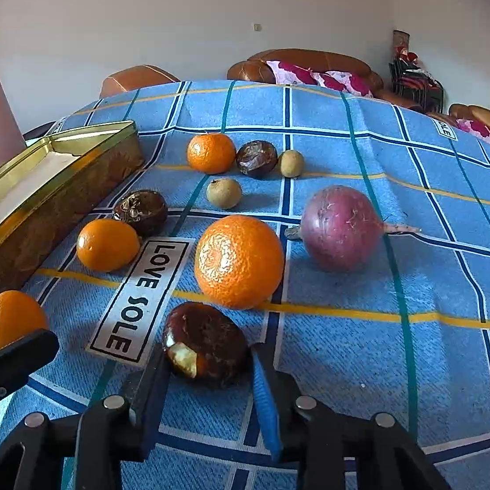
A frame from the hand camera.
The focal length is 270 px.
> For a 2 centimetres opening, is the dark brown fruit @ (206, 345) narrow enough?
No.
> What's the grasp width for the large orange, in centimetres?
About 4.5 centimetres.
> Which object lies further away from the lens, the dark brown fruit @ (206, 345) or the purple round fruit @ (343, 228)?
The purple round fruit.
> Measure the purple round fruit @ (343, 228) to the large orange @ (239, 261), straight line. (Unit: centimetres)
About 5.9 centimetres.
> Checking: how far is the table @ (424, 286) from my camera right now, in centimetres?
About 13.3 centimetres.
